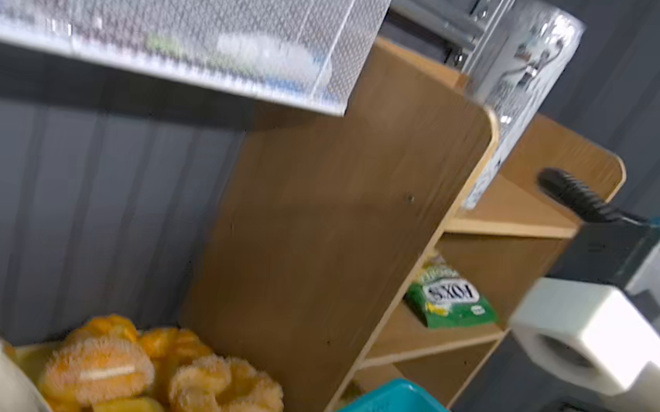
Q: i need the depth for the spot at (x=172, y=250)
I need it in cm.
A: 60.9 centimeters
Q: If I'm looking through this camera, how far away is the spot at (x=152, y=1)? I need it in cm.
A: 30.7 centimeters
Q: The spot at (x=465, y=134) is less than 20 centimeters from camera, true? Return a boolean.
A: False
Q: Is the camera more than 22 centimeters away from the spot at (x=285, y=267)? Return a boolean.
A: True
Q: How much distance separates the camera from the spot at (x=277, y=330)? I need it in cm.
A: 55.1 centimeters
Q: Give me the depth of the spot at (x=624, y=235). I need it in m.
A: 0.188 meters
